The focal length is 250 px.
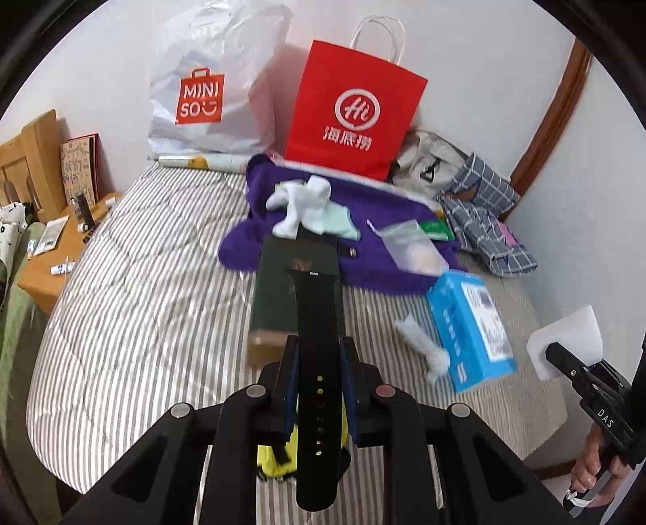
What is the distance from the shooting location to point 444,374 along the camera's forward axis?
0.268m

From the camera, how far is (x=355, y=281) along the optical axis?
0.306m

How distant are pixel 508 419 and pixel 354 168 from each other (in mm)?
541

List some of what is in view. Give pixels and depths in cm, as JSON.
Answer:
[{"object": "striped bed", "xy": [141, 291], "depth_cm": 22.9}, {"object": "black strap", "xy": [319, 364], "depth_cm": 9.8}]

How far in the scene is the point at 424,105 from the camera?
453 mm

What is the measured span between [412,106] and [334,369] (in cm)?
49.1

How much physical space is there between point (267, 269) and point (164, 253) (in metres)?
0.160

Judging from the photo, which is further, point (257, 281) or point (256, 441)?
point (257, 281)

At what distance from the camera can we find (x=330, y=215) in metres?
0.360

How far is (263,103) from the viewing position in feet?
1.139

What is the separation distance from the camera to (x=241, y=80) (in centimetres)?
28.1

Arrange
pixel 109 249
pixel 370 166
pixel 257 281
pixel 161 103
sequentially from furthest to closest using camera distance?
pixel 370 166
pixel 161 103
pixel 109 249
pixel 257 281

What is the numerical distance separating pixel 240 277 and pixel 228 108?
0.930 feet

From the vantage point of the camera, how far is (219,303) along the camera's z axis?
0.825 ft

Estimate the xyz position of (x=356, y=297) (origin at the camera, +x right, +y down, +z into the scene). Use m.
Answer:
(0.046, 0.021, 0.308)

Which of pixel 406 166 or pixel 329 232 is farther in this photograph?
pixel 406 166

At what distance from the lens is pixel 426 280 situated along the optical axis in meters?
0.319

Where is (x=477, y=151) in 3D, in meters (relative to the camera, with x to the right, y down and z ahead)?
(0.459, -0.376, 0.543)
